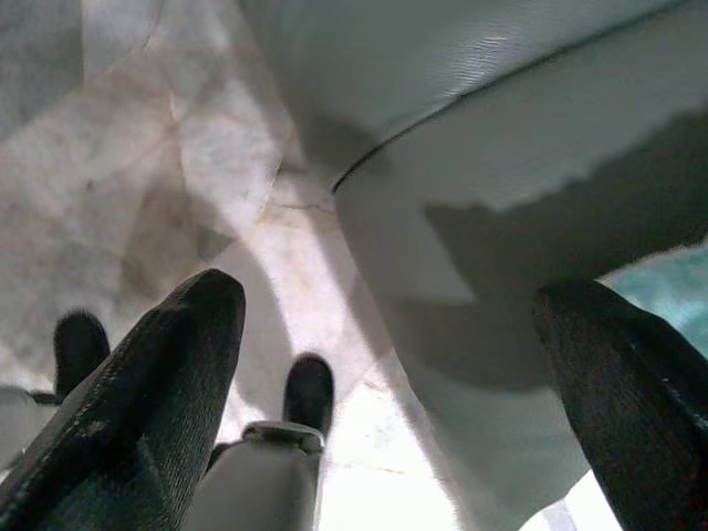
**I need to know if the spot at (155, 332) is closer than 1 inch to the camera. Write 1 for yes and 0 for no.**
0

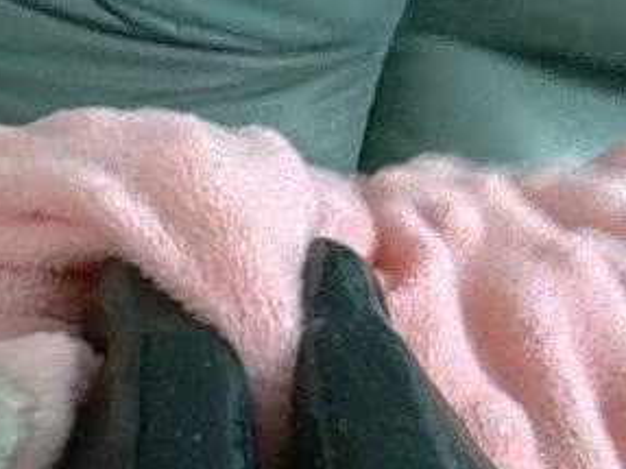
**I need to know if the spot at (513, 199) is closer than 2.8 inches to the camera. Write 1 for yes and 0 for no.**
0

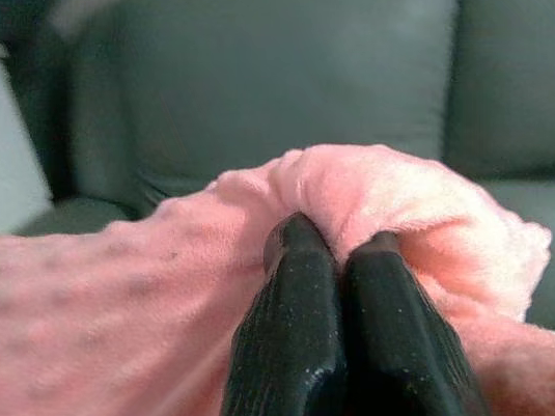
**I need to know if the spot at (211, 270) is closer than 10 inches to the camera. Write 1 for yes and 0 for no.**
1

